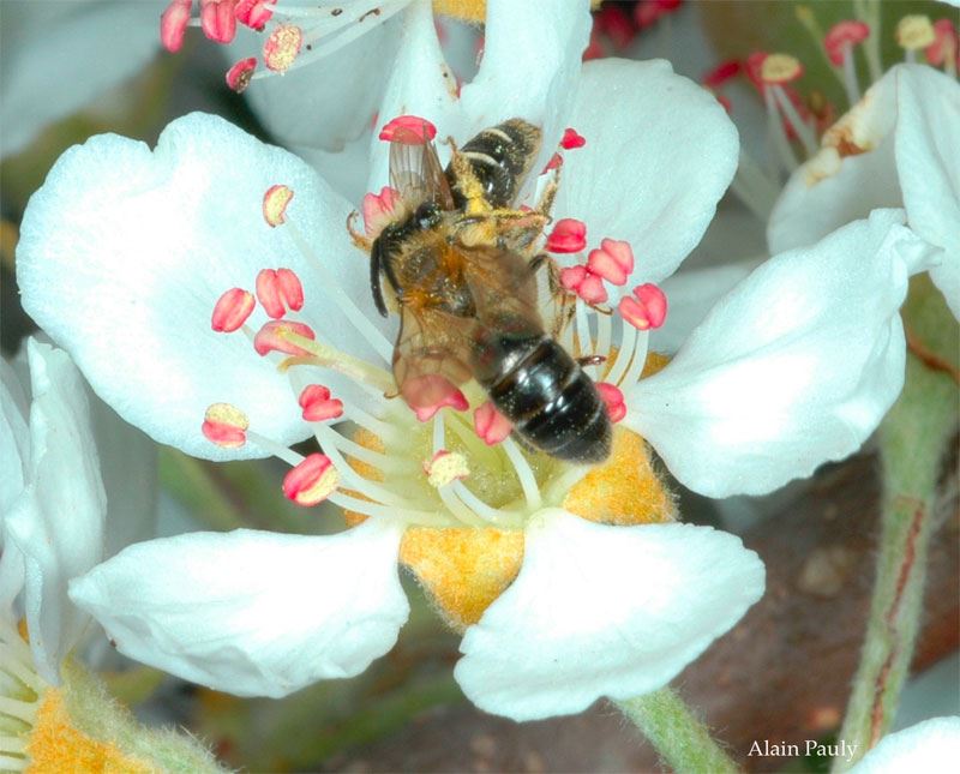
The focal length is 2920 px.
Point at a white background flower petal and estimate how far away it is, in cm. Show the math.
Pixel: (172, 273)
Edges: (46, 183), (348, 395)
Span in the image = sqrt((348 - 46)^2 + (395 - 183)^2) = 369 px
Physical span: about 1.3 cm
Distance from the camera = focal length * physical span / span in the image = 2920 * 1.3 / 369 = 10.3 cm
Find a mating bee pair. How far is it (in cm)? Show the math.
Pixel: (480, 289)
Edges: (423, 136), (557, 457)
Span in the image = sqrt((557 - 423)^2 + (457 - 136)^2) = 348 px
Physical span: about 1.1 cm
Distance from the camera = focal length * physical span / span in the image = 2920 * 1.1 / 348 = 9.2 cm
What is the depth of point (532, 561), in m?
0.096
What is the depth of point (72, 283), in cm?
10.0
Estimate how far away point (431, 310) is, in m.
0.093
